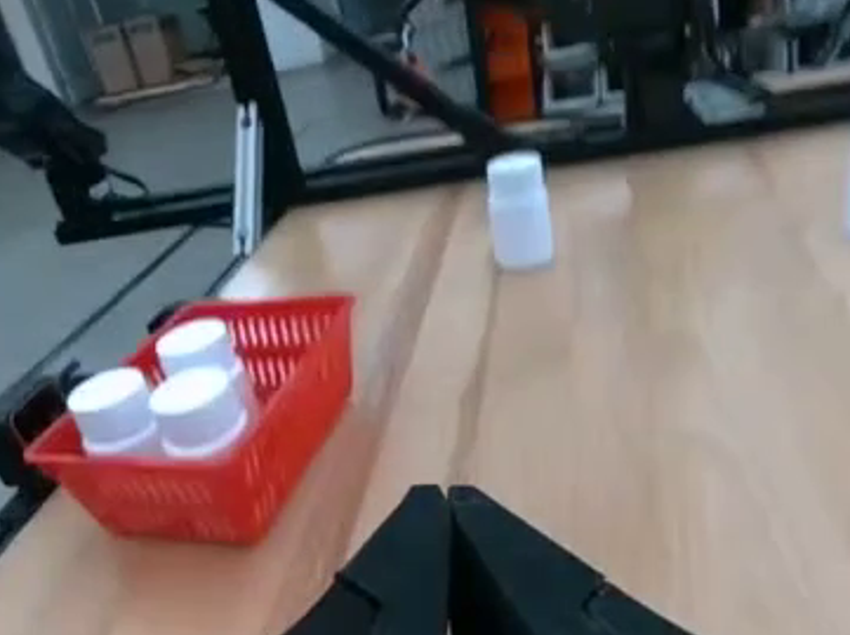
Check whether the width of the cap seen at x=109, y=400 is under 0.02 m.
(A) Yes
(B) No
B

